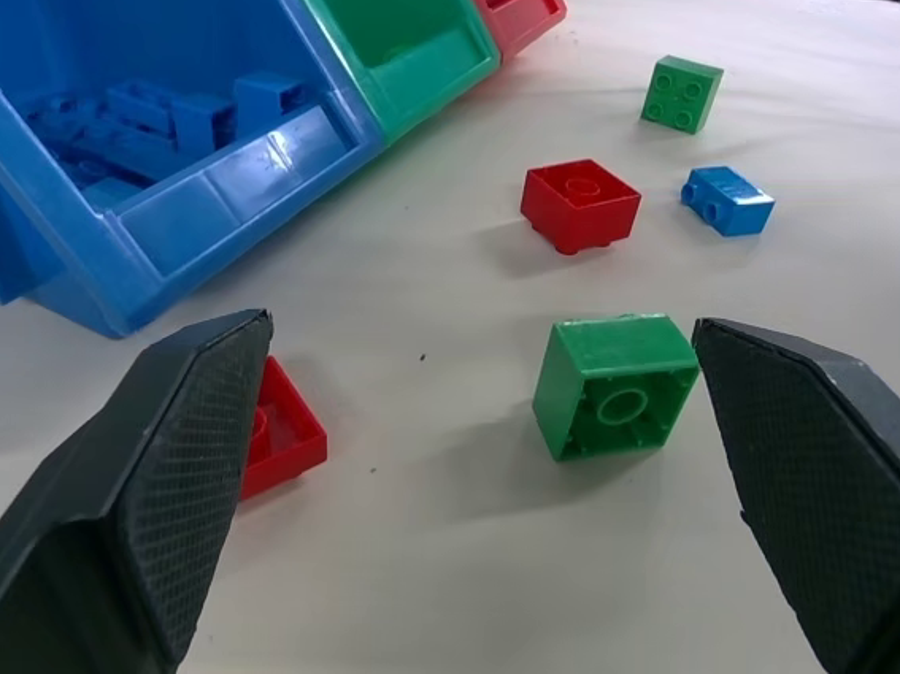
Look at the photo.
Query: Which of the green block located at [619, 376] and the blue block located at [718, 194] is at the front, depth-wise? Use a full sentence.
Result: When the green block located at [619, 376] and the blue block located at [718, 194] are compared by distance to the camera, the closer is the green block.
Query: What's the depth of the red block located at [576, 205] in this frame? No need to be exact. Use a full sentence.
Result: The red block located at [576, 205] appears at a camera distance of 24 cm.
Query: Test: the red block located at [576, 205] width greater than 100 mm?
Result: no
